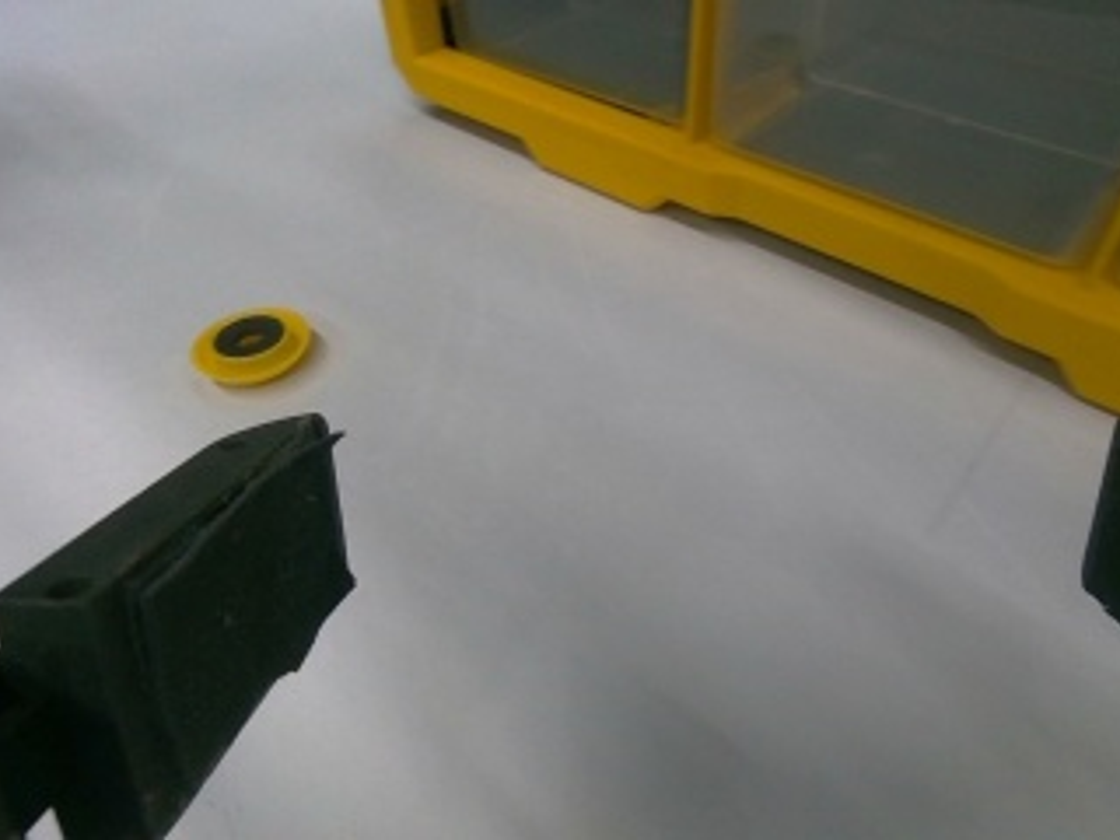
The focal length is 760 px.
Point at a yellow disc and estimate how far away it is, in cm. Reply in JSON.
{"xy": [250, 344], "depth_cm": 19.6}
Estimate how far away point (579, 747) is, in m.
0.133
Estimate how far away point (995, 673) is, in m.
0.144
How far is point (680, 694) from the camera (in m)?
0.140
